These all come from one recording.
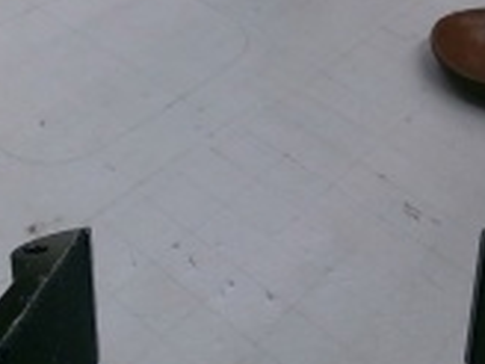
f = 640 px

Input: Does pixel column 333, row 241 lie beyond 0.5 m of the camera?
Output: nope
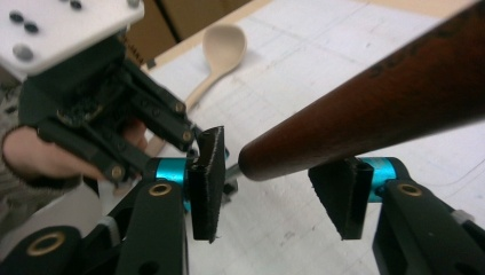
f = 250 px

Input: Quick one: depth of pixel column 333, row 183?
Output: Pixel column 333, row 183 lies at roughly 0.085 m from the camera.
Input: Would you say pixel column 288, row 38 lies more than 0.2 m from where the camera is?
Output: yep
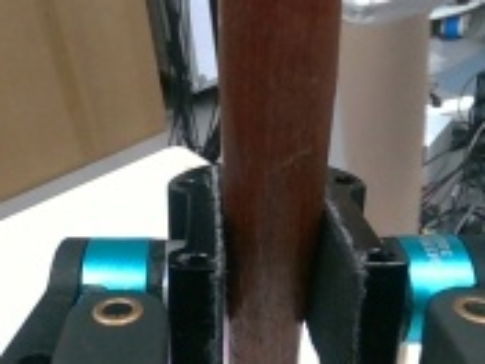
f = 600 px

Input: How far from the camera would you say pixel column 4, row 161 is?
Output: Pixel column 4, row 161 lies at roughly 1.999 m from the camera.
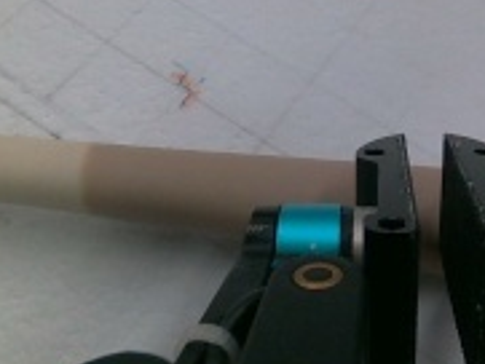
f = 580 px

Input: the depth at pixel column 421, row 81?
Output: Looking through the camera, pixel column 421, row 81 is about 0.139 m away.
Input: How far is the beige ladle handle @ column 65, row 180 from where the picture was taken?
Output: The camera's distance to the beige ladle handle @ column 65, row 180 comes out to 0.122 m.
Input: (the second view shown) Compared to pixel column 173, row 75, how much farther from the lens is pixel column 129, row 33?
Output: Relative to pixel column 173, row 75, pixel column 129, row 33 is further back by 1.217 m.
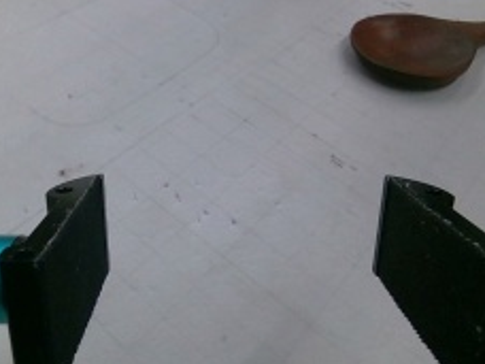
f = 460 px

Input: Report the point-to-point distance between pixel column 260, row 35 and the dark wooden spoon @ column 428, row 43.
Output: The estimated distance from the dark wooden spoon @ column 428, row 43 to pixel column 260, row 35 is 0.119 m.
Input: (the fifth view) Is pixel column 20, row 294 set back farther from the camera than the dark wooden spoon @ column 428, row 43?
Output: nope
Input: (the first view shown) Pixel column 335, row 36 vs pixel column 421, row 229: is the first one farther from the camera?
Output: yep
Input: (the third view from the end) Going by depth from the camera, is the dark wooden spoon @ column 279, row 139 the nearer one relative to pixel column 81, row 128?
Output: yep
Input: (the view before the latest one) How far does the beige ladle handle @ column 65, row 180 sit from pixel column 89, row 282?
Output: A string stretched from pixel column 89, row 282 to the beige ladle handle @ column 65, row 180 would measure 0.022 m.
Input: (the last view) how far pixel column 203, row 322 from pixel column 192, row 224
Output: A string stretched from pixel column 203, row 322 to pixel column 192, row 224 would measure 0.049 m.
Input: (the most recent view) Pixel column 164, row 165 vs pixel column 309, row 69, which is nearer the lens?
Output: In the comparison between pixel column 164, row 165 and pixel column 309, row 69, the closer to the camera is pixel column 164, row 165.
